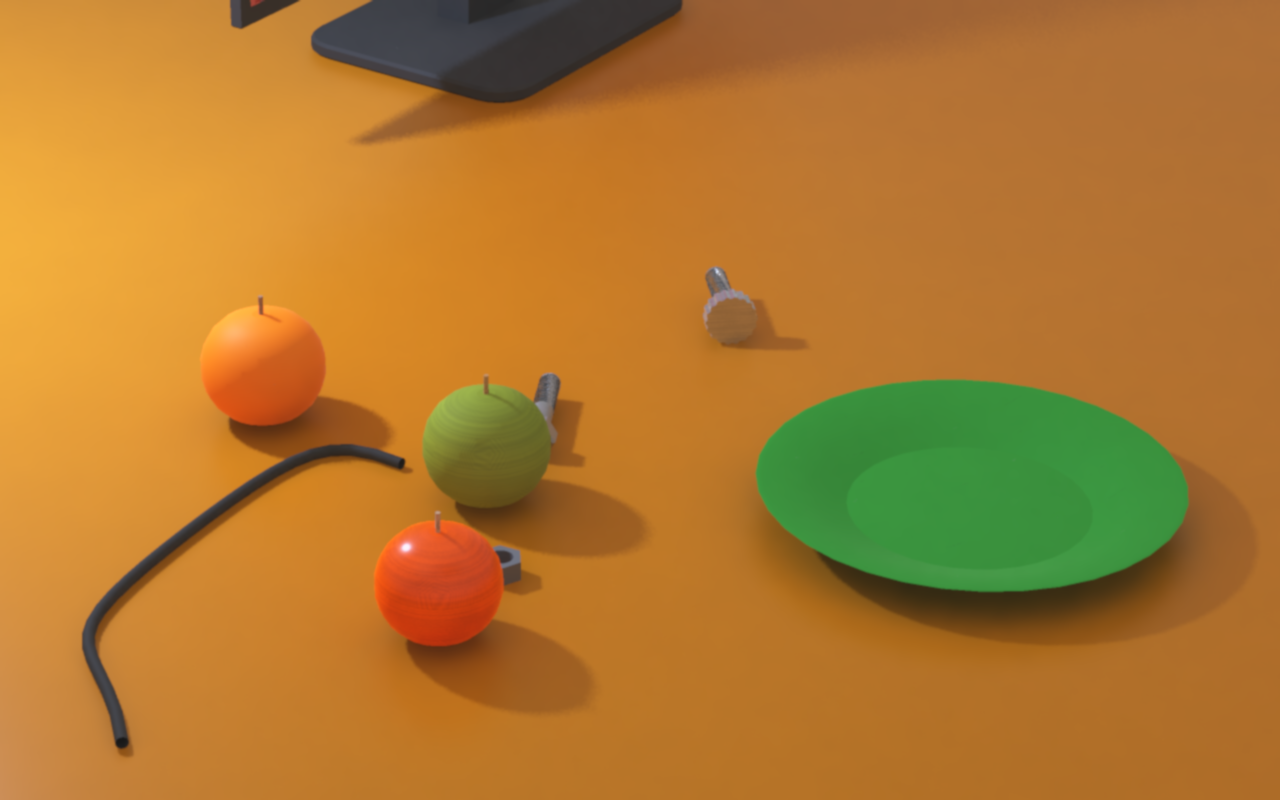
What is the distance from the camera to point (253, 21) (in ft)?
6.726

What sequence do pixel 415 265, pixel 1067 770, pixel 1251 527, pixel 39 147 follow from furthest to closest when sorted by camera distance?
pixel 39 147 → pixel 415 265 → pixel 1251 527 → pixel 1067 770

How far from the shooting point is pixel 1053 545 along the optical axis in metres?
1.688

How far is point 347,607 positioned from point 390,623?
0.048 meters

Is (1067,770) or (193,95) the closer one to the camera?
(1067,770)

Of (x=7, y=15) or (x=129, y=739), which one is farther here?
(x=7, y=15)

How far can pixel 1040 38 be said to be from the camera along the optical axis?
228.2 cm

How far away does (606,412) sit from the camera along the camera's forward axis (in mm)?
1812

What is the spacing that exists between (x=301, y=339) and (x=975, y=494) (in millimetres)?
353

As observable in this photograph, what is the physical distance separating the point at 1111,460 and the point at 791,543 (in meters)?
0.178

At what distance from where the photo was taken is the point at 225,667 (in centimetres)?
158.8

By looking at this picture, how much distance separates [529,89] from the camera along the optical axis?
85.74 inches

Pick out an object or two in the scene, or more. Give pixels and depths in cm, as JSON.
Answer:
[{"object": "plate", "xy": [972, 485], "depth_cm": 174.0}]

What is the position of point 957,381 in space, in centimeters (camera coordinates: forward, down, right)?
(180.7, -1.0, 16.6)

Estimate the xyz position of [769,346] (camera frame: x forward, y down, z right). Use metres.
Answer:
(1.882, -0.029, 0.071)

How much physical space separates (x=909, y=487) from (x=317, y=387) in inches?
12.20

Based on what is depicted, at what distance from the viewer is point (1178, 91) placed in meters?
2.205

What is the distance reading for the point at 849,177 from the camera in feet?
6.827
